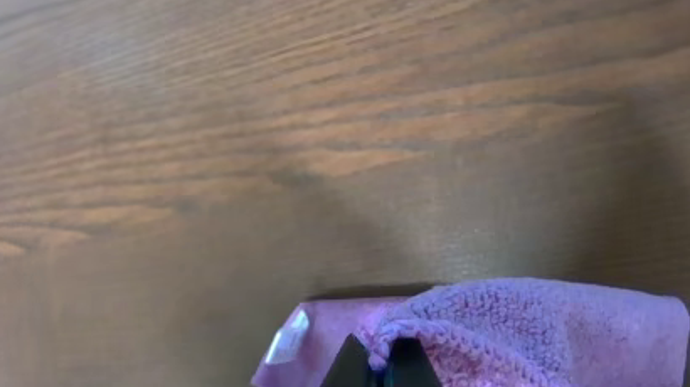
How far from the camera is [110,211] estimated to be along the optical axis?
41.7 centimetres

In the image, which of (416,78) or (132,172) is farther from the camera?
(132,172)

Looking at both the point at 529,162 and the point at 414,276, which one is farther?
the point at 414,276

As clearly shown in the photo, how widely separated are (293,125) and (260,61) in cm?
5.5

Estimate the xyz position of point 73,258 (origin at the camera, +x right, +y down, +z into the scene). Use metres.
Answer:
(-0.207, 0.049, 0.429)

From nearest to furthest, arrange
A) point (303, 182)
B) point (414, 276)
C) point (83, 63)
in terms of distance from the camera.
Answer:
point (414, 276)
point (303, 182)
point (83, 63)

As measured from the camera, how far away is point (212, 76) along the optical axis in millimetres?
385

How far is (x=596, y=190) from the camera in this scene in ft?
0.865

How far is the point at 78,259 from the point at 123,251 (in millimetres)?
48

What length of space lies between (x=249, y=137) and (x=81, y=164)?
0.161 m

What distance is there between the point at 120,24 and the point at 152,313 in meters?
0.226

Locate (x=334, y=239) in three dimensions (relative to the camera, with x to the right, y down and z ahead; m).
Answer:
(-0.006, 0.027, 0.328)

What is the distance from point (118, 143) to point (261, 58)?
0.449 ft

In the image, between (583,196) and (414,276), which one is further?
(414,276)

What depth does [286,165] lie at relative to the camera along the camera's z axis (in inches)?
13.75

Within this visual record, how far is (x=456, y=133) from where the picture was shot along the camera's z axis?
0.300 m

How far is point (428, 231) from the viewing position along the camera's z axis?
302 mm

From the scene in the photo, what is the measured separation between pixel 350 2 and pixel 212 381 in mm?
256

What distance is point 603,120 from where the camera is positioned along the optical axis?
0.266m

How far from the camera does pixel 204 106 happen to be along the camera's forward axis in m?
0.385

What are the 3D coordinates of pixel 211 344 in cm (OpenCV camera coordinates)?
(-8.6, 9.7, 36.2)

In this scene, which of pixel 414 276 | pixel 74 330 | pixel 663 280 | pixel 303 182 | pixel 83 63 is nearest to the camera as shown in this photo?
pixel 663 280

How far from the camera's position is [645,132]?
0.256m
